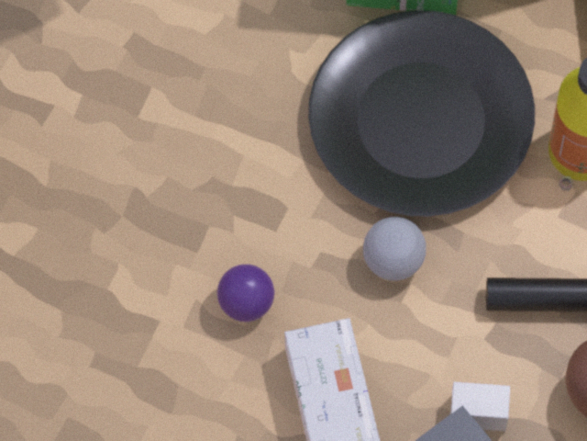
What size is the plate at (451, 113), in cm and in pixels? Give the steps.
Real size ≈ 17.2 cm
Opposite edges: (308, 113), (534, 113)
Apparent size = 534 - 308 = 226 px
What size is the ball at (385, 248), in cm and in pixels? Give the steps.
Real size ≈ 4.6 cm
Opposite edges: (363, 248), (426, 248)
Apparent size = 426 - 363 = 63 px
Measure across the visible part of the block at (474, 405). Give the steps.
Real size ≈ 4.1 cm
Opposite edges: (451, 404), (508, 408)
Apparent size = √((508 - 451)² + (408 - 404)²) = 57 px
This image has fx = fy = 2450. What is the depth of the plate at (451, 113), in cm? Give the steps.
Depth = focal length × real size / apparent size = 2450 × 17.2 / 226 = 186.5 cm
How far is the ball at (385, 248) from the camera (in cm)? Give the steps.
Depth = focal length × real size / apparent size = 2450 × 4.6 / 63 = 178.9 cm
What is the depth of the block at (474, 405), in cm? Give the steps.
Depth = focal length × real size / apparent size = 2450 × 4.1 / 57 = 176.2 cm
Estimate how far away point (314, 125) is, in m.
1.868
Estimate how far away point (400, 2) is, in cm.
191.2
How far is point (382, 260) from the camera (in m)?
1.803
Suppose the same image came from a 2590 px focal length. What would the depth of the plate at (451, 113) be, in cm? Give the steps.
Depth = focal length × real size / apparent size = 2590 × 17.2 / 226 = 197.1 cm
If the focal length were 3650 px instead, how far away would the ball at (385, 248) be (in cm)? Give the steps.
Depth = focal length × real size / apparent size = 3650 × 4.6 / 63 = 266.5 cm
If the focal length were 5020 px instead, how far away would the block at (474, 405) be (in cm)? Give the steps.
Depth = focal length × real size / apparent size = 5020 × 4.1 / 57 = 361.1 cm
